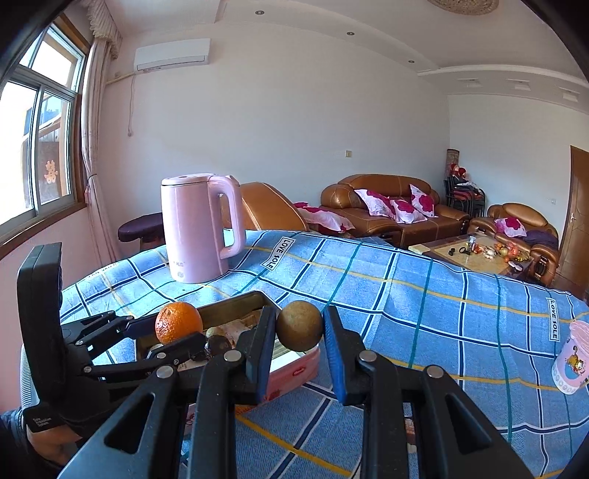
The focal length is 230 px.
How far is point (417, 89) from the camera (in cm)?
261.8
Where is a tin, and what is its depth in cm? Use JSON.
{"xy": [236, 306], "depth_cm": 32.3}
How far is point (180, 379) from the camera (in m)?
0.066
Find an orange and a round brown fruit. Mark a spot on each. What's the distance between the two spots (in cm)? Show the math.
Orange: pixel (179, 322), depth: about 16.7 cm
Round brown fruit: pixel (299, 325), depth: about 11.0 cm
Offset across the image: about 10.4 cm
Depth offset = 16.7 - 11.0 = 5.7 cm
Distance = sqrt(offset across the image^2 + depth offset^2) = sqrt(10.4^2 + 5.7^2) = 11.9 cm
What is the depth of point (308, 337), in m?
0.109
